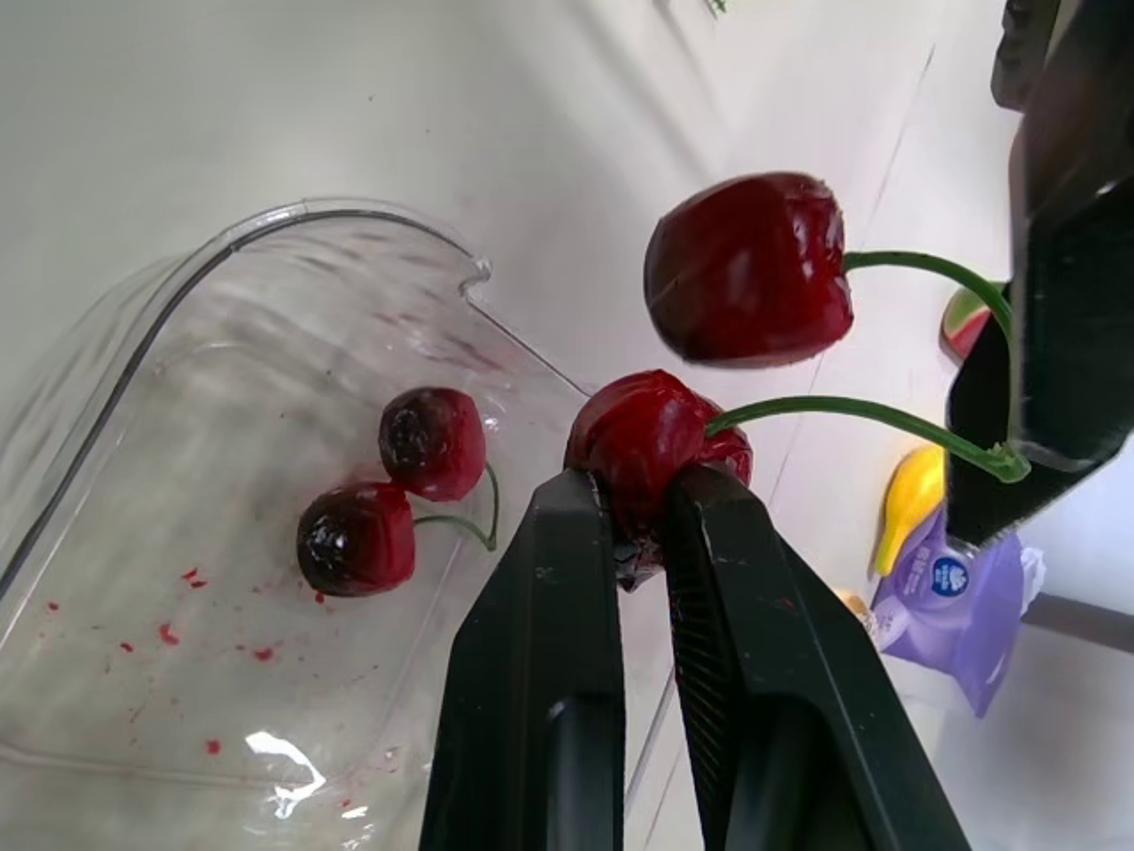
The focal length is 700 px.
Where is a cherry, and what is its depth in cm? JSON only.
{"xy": [357, 530], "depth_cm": 17.2}
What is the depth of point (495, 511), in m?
0.225
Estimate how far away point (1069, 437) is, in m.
0.061
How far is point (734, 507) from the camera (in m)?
0.082
